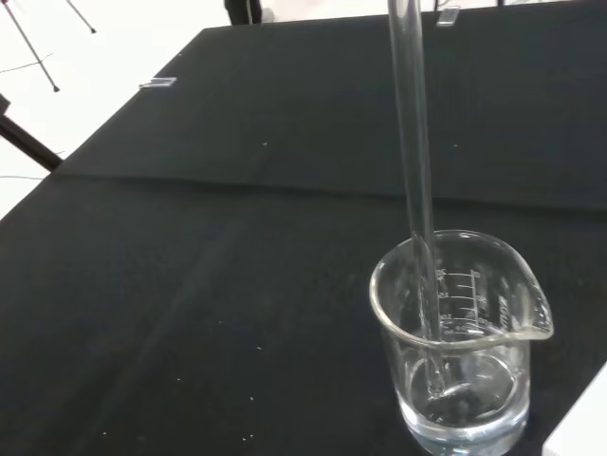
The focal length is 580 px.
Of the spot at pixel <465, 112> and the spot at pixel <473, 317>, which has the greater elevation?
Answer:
The spot at pixel <473, 317>
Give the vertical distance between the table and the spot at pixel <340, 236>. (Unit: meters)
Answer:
0.000 meters
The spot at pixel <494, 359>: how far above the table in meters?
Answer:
0.065 meters
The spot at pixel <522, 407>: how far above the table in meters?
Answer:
0.033 meters
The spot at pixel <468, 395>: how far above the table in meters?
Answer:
0.040 meters
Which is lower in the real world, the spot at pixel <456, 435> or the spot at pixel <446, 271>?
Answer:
The spot at pixel <456, 435>
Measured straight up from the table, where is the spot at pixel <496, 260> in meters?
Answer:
0.089 meters
